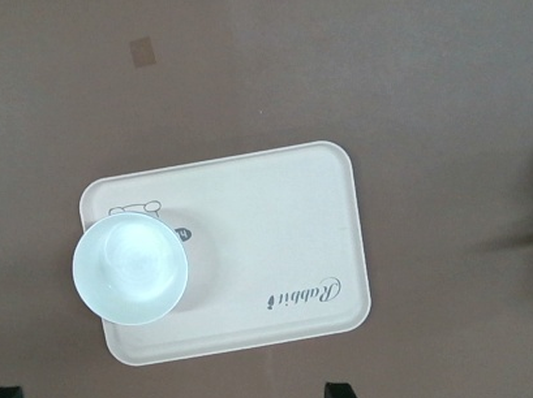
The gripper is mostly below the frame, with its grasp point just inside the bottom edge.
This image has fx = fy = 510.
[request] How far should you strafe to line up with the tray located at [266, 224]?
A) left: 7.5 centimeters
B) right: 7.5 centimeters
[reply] B)
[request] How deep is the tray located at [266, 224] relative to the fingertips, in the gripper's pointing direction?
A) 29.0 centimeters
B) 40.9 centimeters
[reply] B)
